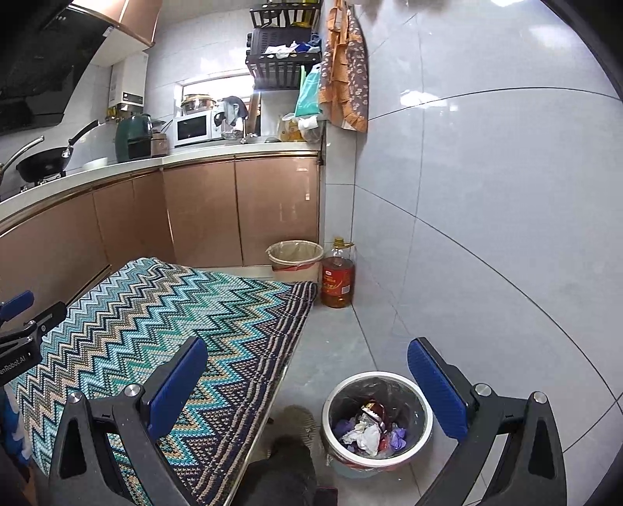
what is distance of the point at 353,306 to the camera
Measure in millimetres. About 1224 millimetres.
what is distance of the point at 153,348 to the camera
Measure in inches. About 12.9 inches.
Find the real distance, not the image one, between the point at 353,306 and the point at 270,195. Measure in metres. About 0.735 metres.
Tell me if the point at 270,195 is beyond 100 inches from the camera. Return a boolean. False
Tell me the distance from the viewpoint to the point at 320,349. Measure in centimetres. About 96.9 centimetres.
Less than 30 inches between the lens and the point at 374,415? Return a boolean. True
